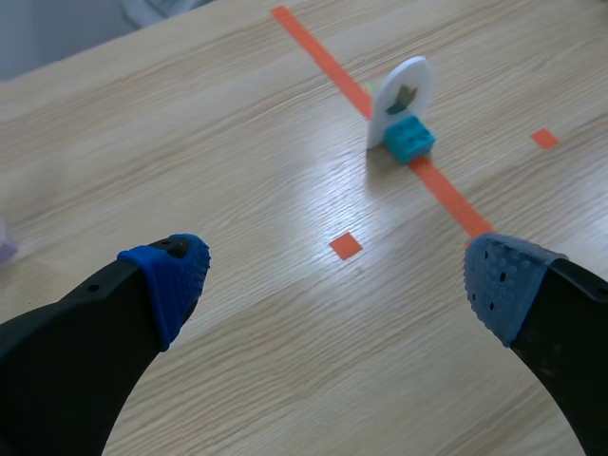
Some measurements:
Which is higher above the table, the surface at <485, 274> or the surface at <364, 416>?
The surface at <485, 274>.
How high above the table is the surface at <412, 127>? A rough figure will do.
Approximately 2 centimeters.
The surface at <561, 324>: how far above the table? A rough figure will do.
Approximately 19 centimeters.
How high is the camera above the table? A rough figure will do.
Approximately 28 centimeters.
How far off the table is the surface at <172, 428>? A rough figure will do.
Approximately 0 centimeters.
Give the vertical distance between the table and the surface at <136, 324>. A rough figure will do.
Approximately 19 centimeters.
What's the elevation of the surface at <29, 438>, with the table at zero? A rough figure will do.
Approximately 21 centimeters.
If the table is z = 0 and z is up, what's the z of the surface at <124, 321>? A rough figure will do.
Approximately 20 centimeters.
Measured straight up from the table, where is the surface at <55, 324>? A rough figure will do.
Approximately 21 centimeters.
